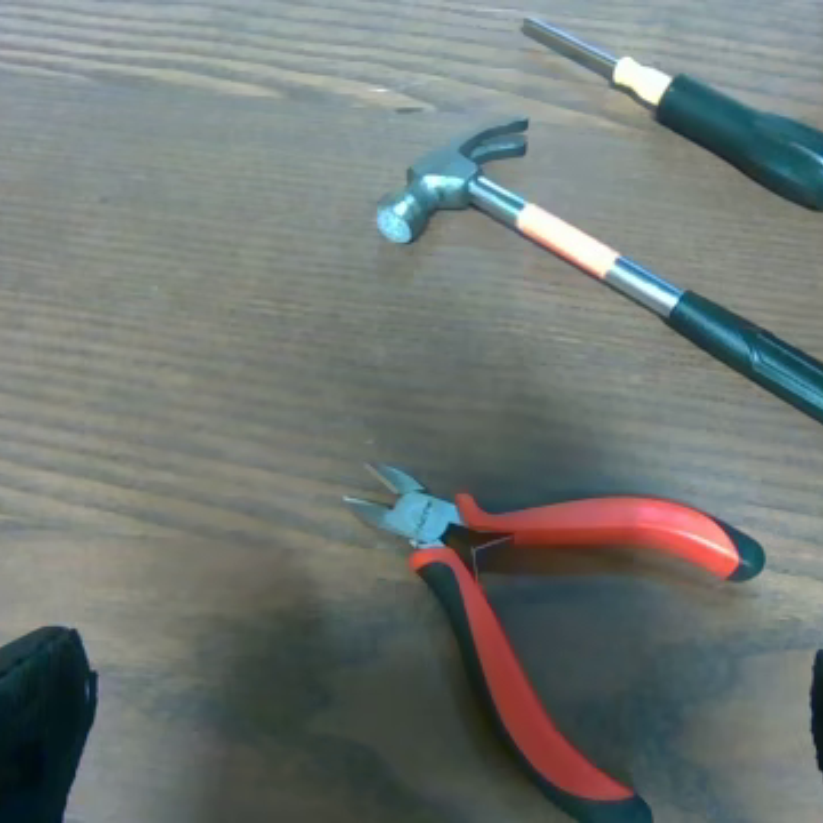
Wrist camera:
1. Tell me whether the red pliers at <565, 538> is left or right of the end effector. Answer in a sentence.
It's right for the red pliers at <565, 538>.
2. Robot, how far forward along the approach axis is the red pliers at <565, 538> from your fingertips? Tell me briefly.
About 9.0 centimetres.
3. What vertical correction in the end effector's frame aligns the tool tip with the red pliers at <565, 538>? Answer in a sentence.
You'd move 4.3 centimetres down.
